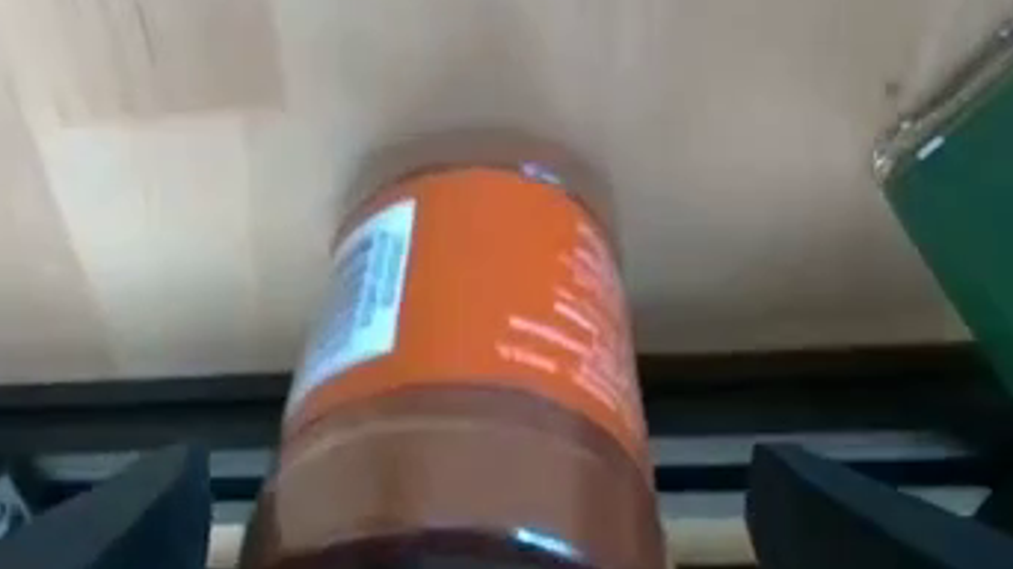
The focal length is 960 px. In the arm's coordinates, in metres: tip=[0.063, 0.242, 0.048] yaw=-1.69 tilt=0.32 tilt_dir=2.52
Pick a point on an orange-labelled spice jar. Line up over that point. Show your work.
Orange-labelled spice jar: pixel (448, 448)
Spot straight below the gripper: (518, 227)
Error right in the image ≈ -0.004 m
Error up in the image ≈ 0.011 m, after correcting for the viewing angle (in raw pixels, the point is below the landing spot)
Image right, in the arm's axes = (cos(yaw), sin(yaw)) = (cos(-1.69), sin(-1.69)) = (-0.119, -0.993)
Image up, in the arm's axes = (-sin(yaw), cos(yaw)) = (0.993, -0.119)
Move = error right · image right + error up · image up = -0.004 · (-0.119, -0.993) + 0.011 · (0.993, -0.119) = (0.011, 0.003) m
Goal = tip + move = (0.063, 0.242) + (0.011, 0.003) = (0.074, 0.245) m
Length of the move = √(0.011² + 0.003²) = 0.011 m
Already lined up (within 0.02 m)? 0.011 < 0.02, so yes
